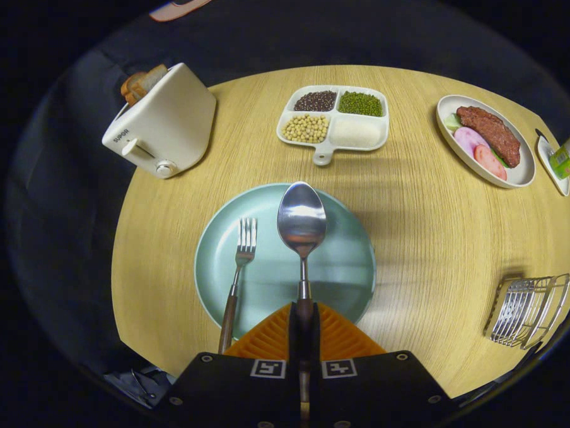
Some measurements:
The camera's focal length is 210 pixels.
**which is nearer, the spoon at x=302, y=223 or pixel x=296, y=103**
That's the spoon at x=302, y=223.

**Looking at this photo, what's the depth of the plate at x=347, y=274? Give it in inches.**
7.9 inches.

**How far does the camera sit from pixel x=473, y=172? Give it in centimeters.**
Somewhere near 19.4 centimeters.

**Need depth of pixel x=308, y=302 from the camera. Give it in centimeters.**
It's about 13.0 centimeters away.

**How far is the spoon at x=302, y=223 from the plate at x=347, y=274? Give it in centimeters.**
Best guess: 8.8 centimeters.

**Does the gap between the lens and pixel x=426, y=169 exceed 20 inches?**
No

